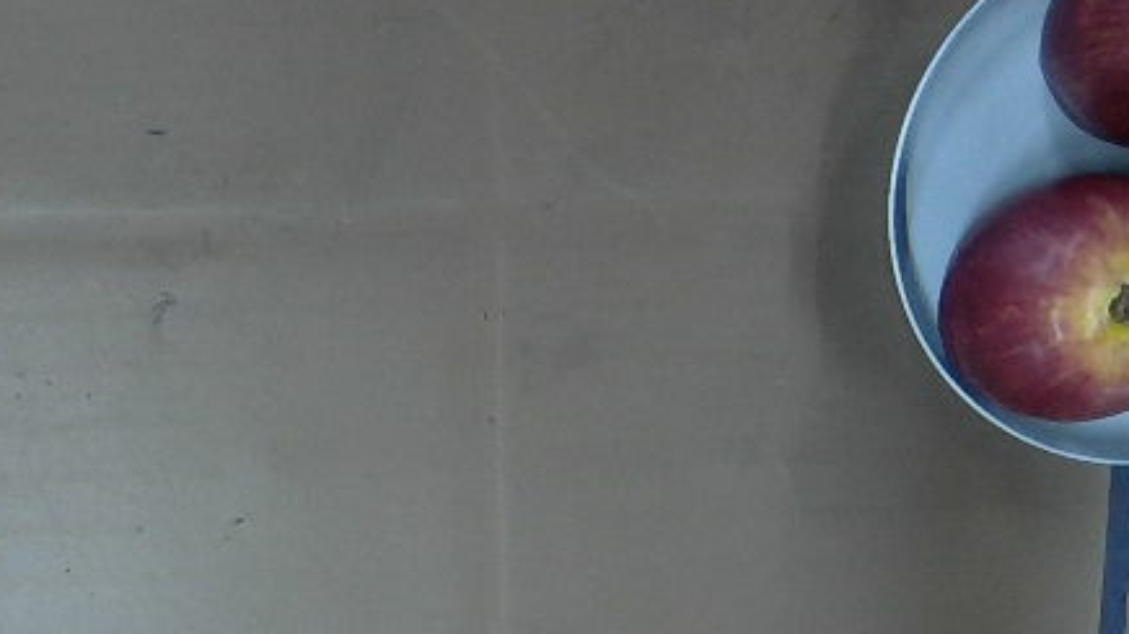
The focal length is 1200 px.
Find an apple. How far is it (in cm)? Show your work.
Pixel: (1081, 296)
Edge pixels: (1040, 186), (1115, 412)
Apparent span = sqrt((1115 - 1040)^2 + (412 - 186)^2) = 238 px
Real span ≈ 7.5 cm
Distance = focal length * real span / apparent span = 1200 * 7.5 / 238 = 37.8 cm
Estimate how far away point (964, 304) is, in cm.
39.6
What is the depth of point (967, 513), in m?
0.45
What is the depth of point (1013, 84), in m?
0.42
